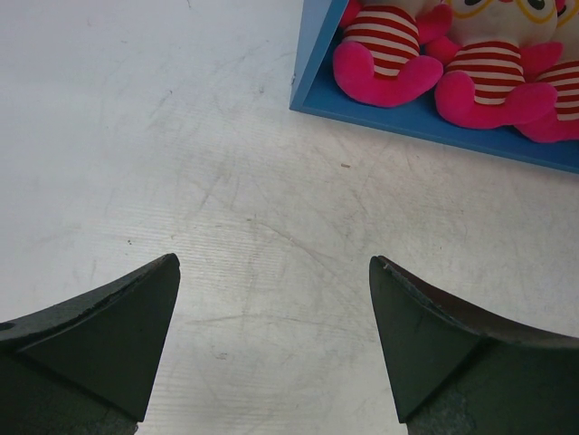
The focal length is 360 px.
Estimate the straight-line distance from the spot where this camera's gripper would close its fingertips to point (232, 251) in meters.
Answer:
0.204

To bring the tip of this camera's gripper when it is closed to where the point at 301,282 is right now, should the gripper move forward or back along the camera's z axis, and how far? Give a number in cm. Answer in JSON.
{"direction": "forward", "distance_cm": 20.4}

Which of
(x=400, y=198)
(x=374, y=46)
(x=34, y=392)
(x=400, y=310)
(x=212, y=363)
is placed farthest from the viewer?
(x=400, y=198)

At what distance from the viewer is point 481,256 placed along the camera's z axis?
1.310 ft

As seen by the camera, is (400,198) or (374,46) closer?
(374,46)

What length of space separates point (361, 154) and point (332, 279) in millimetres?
143

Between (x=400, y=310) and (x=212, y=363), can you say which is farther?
(x=212, y=363)

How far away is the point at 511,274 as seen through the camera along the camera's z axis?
0.402 metres

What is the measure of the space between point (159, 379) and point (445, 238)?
32.3cm

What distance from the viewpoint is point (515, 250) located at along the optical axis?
409 mm

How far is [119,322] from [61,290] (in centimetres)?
26.5

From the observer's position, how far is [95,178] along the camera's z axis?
33.6 centimetres

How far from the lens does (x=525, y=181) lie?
43.4 centimetres

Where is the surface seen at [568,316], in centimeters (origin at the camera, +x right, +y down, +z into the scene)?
(32.3, 10.9, 40.4)

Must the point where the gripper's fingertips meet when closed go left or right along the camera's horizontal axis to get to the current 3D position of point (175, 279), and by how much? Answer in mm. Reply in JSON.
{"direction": "left", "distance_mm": 41}

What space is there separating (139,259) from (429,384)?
0.296 meters

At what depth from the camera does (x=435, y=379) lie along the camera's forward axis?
0.274 ft

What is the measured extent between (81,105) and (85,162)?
60mm

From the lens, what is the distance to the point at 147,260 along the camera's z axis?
1.082 feet

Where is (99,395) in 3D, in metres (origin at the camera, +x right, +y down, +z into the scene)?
(-0.046, 0.043, 0.086)

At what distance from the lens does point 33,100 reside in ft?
1.118

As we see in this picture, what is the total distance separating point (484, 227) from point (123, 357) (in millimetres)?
414

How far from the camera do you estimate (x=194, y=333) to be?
0.324 meters

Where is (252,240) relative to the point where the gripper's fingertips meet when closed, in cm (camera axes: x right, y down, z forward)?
(-2.9, 0.2, 20.4)

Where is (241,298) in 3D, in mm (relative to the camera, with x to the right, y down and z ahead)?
(-44, 73, 339)

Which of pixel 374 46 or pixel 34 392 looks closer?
pixel 34 392

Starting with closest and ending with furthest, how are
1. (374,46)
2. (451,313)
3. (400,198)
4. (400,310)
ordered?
1. (451,313)
2. (400,310)
3. (374,46)
4. (400,198)
